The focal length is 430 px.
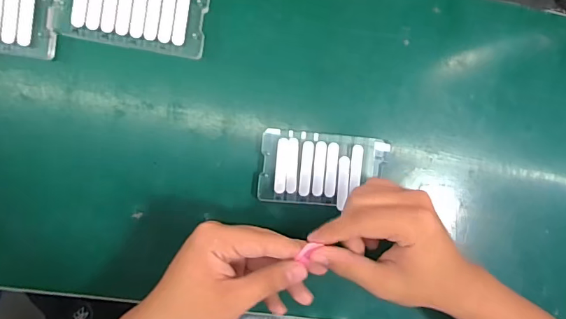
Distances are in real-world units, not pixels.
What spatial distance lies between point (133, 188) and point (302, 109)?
171 millimetres

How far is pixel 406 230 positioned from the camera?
29.7 centimetres

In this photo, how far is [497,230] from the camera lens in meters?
0.431

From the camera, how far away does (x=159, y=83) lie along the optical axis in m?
0.404

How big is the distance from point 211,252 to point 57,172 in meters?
0.177

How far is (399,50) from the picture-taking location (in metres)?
0.419

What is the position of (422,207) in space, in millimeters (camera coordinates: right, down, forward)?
(103, 35, 307)

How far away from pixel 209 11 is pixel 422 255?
0.930ft

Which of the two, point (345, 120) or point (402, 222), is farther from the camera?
point (345, 120)

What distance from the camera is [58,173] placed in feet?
1.318

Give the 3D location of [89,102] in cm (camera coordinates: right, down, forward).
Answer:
(-16.9, -5.0, 40.0)

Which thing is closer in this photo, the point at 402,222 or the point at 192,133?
the point at 402,222

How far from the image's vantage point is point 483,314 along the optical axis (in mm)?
335

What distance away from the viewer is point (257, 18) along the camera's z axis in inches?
16.08

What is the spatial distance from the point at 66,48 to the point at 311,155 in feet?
0.768

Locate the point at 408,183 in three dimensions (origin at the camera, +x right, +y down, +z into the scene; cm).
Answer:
(12.7, 2.4, 42.2)

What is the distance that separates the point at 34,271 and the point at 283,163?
24.0 cm

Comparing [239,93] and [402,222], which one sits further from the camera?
[239,93]

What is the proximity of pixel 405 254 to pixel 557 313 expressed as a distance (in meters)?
0.274

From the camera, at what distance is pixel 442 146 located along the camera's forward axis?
427mm

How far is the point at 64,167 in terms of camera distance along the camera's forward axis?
402 millimetres
